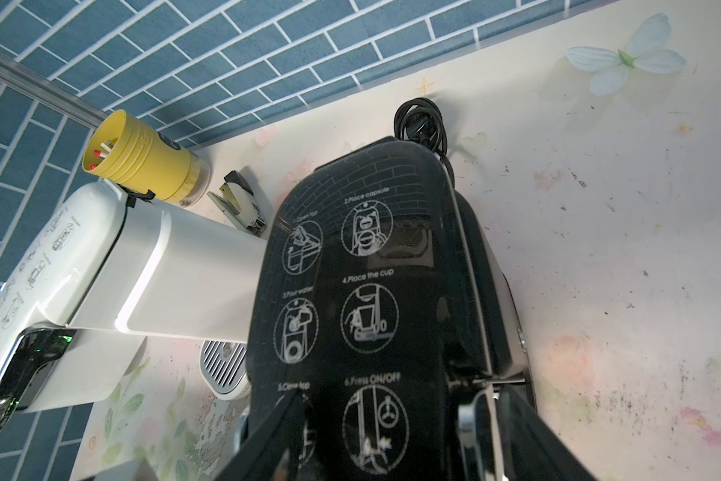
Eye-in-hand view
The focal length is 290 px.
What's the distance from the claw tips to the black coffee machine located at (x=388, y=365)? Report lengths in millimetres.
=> 15 millimetres
